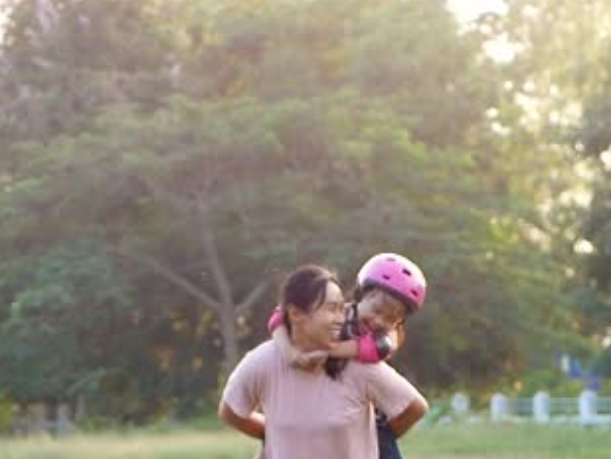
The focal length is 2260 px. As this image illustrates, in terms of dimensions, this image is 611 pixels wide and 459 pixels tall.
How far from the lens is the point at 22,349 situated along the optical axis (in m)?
43.1

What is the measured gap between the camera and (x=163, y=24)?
46.3m

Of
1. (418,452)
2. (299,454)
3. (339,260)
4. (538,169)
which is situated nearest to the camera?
(299,454)

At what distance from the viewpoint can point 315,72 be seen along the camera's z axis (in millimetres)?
45465

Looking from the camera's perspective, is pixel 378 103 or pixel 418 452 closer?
pixel 418 452

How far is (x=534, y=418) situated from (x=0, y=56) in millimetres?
14009

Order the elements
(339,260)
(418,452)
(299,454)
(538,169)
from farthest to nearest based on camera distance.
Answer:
1. (538,169)
2. (339,260)
3. (418,452)
4. (299,454)

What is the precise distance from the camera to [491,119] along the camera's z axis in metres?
48.3

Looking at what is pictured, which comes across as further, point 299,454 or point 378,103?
point 378,103

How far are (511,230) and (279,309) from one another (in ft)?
126

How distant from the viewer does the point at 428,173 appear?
42300 millimetres

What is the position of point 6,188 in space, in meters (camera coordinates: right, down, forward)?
(-5.59, -0.76, 42.30)

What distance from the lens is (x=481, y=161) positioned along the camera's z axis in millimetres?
48216

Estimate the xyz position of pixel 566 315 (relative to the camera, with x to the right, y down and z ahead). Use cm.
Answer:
(536, 177, 4642)

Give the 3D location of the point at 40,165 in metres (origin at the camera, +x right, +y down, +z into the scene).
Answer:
(-4.95, -1.20, 42.24)

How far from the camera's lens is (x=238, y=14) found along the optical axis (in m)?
45.9

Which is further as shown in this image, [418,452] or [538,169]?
[538,169]

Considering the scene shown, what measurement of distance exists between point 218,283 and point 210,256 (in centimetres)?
66

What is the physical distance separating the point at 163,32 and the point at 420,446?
14.6m

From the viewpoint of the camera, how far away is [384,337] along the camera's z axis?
319 inches

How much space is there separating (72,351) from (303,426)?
36.2 metres

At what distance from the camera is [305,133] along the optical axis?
137ft

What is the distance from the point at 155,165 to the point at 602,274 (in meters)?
10.5
